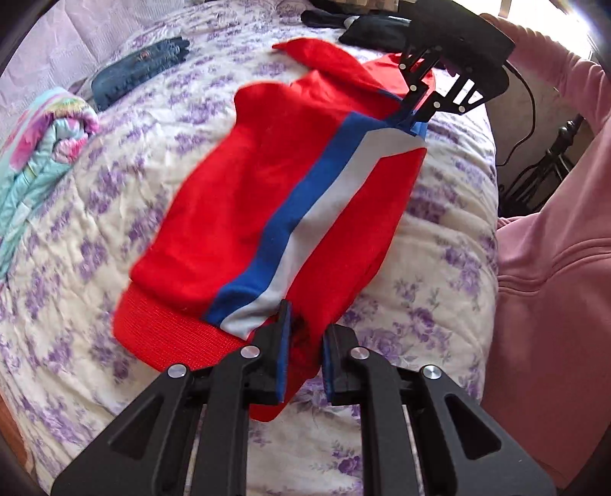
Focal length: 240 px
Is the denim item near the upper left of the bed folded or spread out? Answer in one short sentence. It is folded into a compact bundle.
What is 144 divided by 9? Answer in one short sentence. 144 divided by 9 is 16.
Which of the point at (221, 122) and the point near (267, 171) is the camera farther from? the point at (221, 122)
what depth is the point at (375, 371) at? around 65 mm
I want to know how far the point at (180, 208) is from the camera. around 142 mm
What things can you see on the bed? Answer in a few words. Red striped garment, folded denim, teal and pink fabric, dark cloth items
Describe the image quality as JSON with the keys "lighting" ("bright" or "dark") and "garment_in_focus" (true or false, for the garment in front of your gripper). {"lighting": "bright", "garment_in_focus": true}
